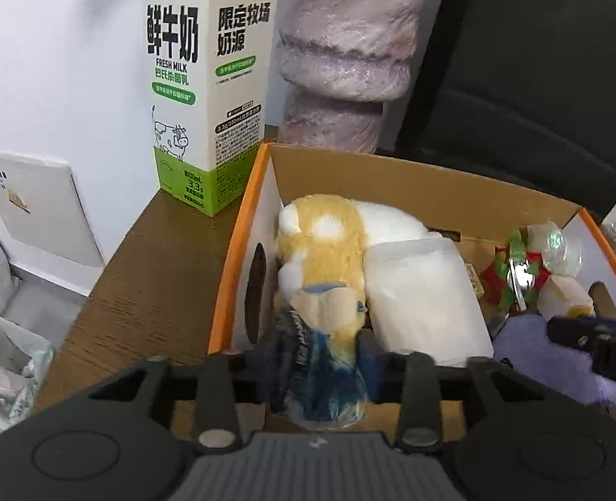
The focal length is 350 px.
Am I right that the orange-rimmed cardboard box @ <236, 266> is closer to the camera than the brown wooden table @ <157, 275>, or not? Yes.
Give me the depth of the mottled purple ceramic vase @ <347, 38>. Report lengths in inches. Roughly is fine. About 9 in.
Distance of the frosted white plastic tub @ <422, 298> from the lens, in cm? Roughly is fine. About 19 cm.
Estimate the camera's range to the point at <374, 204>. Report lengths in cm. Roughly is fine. About 25 cm.
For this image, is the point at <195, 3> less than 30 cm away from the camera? Yes.
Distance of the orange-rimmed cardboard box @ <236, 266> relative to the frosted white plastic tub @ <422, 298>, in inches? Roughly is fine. About 4 in.
